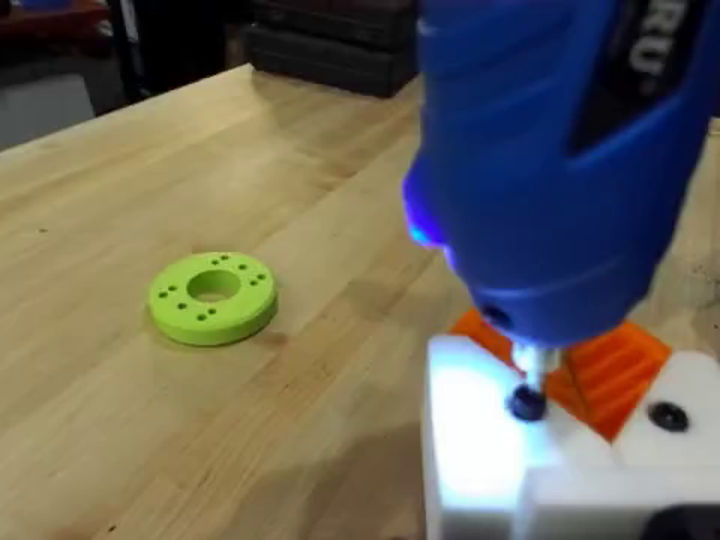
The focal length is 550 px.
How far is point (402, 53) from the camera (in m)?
0.781
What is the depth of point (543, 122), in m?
0.094
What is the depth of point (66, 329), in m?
0.381
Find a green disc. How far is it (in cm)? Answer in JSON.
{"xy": [213, 297], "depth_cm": 41.4}
